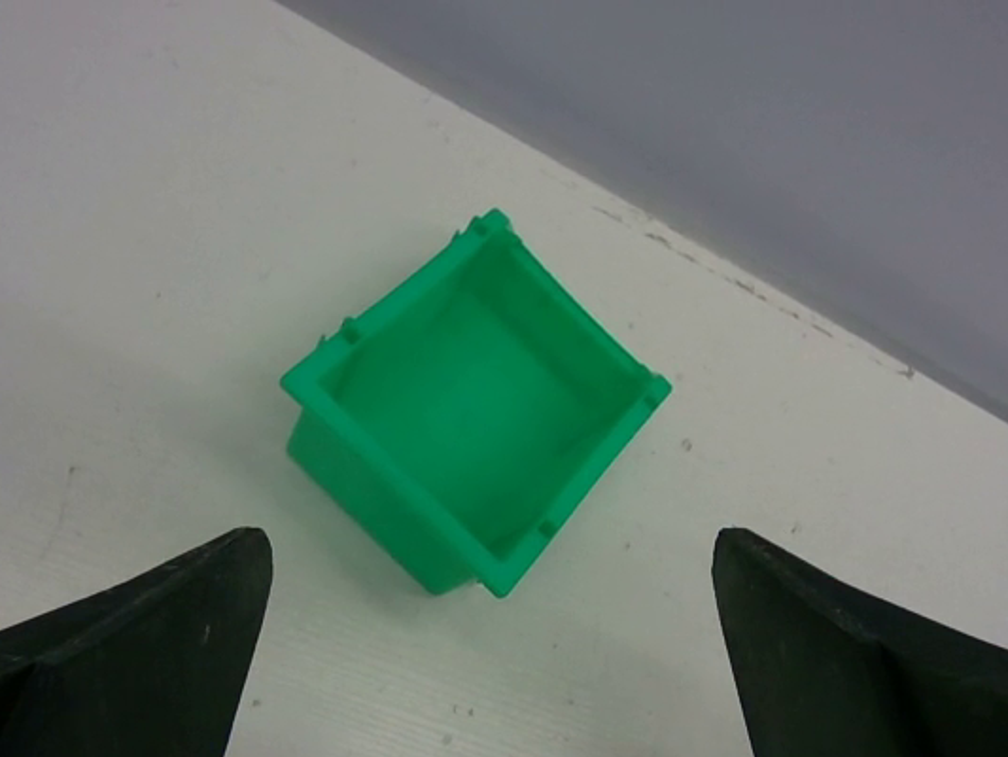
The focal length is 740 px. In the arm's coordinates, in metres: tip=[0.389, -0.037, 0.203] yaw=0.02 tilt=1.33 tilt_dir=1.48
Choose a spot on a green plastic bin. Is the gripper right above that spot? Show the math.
Green plastic bin: at (468, 407)
Where the gripper would land: (314, 714)
Gap right in the image ≈ 0.061 m
Gap up in the image ≈ 0.161 m
Image right, in the arm's axes = (cos(yaw), sin(yaw)) = (cos(0.02), sin(0.02)) = (1.000, 0.020)
Image up, in the arm's axes = (-sin(yaw), cos(yaw)) = (-0.020, 1.000)
Move = gap right · image right + gap up · image up = 0.061 · (1.000, 0.020) + 0.161 · (-0.020, 1.000) = (0.058, 0.162) m
New position = tip + move = (0.389, -0.037) + (0.058, 0.162) = (0.447, 0.125) m
Distance to move = √(0.058² + 0.162²) = 0.172 m
Lined up (within 0.02 m)? 0.172 ≥ 0.02, so no
